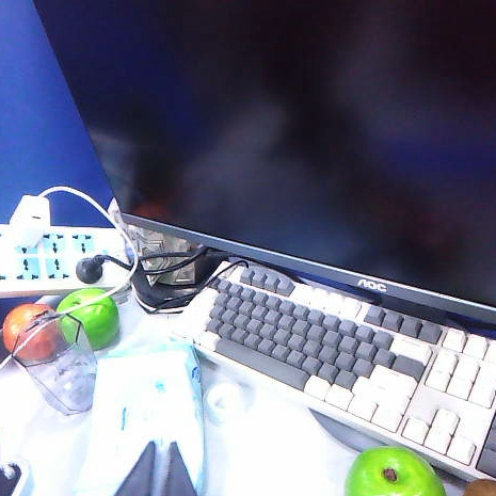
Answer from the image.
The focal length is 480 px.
Tell me the along-axis distance from the gripper's tips to the keyboard at [361, 368]. (Unit: cm) Digits only. 30.0
How far forward is the light blue tissue pack at [145, 410], measured from the fingertips along where the gripper points in cm? Digits only. 28.9
The light blue tissue pack at [145, 410], relative to the gripper: left side or right side? left
Does the keyboard at [361, 368] appear on the left or right relative to the tool tip? right
